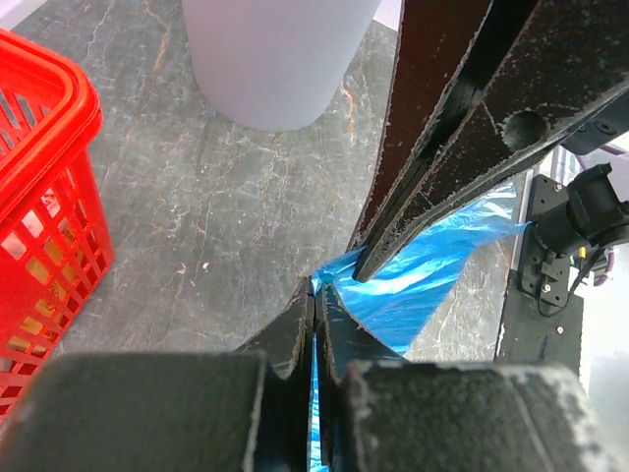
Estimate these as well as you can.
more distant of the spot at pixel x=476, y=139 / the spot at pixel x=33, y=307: The spot at pixel x=33, y=307
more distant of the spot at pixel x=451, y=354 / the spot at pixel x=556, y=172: The spot at pixel x=556, y=172
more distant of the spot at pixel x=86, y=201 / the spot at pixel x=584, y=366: The spot at pixel x=584, y=366
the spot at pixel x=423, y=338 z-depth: 0.447 m
